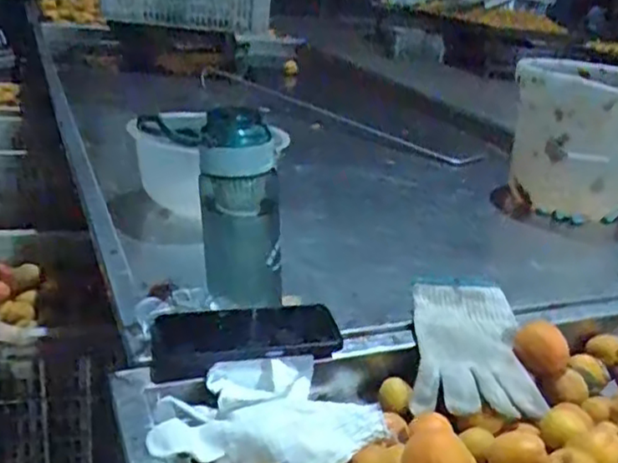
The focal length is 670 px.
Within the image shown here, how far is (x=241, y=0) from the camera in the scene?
174.2 cm

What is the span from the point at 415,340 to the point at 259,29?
1526mm

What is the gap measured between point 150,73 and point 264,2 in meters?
0.52

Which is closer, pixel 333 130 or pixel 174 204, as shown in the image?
pixel 174 204

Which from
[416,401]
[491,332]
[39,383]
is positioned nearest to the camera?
[416,401]

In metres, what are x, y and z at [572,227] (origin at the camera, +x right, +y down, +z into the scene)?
(0.485, -0.007, 1.209)

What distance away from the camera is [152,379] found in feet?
1.89

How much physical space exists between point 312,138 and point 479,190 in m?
0.35

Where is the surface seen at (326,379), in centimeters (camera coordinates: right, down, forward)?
(1.7, 14.4, 65.1)

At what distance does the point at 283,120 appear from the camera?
4.354 feet

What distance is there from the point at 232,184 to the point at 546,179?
758 millimetres

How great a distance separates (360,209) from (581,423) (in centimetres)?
61.0

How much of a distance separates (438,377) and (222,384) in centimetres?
20.6

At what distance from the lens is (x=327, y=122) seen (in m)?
1.39

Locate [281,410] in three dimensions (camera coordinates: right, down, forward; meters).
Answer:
(-0.023, 0.148, 0.550)

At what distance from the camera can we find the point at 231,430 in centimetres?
52.3

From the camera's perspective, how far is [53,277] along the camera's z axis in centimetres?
113.0

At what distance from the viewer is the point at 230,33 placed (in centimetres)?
190.2

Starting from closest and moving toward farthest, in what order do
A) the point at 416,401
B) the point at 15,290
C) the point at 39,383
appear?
1. the point at 416,401
2. the point at 39,383
3. the point at 15,290

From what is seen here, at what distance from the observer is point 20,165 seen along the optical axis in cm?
191.7

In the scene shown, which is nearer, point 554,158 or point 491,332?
point 491,332

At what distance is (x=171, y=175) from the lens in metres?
1.06

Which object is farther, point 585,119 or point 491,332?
point 585,119
